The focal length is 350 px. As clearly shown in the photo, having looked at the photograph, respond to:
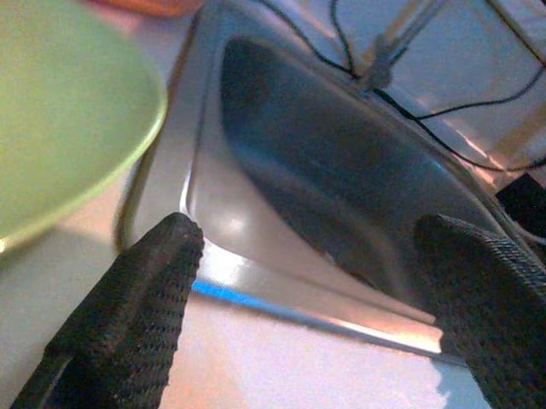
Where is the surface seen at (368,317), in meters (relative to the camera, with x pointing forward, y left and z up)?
(0.180, -0.048, -0.059)

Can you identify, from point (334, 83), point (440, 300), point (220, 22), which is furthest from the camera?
point (334, 83)

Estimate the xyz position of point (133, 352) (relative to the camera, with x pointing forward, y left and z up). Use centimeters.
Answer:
(6.1, 2.5, -2.6)

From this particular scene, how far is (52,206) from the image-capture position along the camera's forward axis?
0.10 metres

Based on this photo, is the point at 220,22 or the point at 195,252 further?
the point at 220,22

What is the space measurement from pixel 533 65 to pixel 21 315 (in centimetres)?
72.2

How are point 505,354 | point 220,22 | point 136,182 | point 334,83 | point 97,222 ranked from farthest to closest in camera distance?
point 334,83 → point 220,22 → point 136,182 → point 97,222 → point 505,354

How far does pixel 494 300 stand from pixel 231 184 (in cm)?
13.6

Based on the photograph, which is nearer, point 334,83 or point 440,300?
point 440,300

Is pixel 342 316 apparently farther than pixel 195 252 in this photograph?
Yes

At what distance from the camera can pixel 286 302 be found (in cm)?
15.1

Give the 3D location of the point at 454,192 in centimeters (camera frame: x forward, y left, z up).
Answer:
(56.2, -28.9, 1.9)

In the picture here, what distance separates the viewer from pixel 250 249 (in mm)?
160

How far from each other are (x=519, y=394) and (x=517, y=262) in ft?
0.08

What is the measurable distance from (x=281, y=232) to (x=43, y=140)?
0.368ft

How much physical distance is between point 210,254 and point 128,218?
35mm

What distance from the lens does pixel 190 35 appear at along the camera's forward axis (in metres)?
0.28

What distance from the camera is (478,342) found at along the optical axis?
74 millimetres

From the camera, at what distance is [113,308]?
0.06m

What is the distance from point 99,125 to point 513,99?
692mm

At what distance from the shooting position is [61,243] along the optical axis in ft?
0.36

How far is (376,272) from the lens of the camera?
0.58 m

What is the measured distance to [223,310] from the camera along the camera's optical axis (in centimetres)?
13.1
